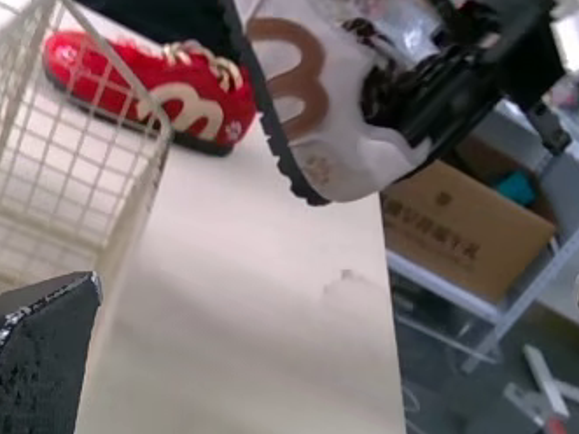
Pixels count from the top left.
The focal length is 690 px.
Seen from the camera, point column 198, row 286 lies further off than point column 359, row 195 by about 75 mm.
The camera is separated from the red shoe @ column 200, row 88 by 520 mm.
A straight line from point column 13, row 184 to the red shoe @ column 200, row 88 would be 182 mm long.
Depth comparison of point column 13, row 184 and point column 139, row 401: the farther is point column 13, row 184.
